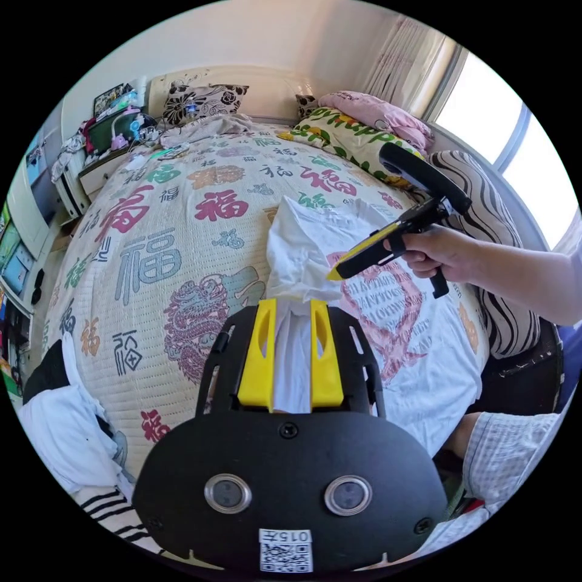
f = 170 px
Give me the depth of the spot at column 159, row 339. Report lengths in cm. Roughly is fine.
20 centimetres
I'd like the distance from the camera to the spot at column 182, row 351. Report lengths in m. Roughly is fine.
0.21 metres
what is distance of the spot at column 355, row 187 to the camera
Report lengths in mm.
585 millimetres
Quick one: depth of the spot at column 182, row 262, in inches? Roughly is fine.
11 inches
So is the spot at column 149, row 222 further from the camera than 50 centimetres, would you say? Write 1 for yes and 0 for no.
0
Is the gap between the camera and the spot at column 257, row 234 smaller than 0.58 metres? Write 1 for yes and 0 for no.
1
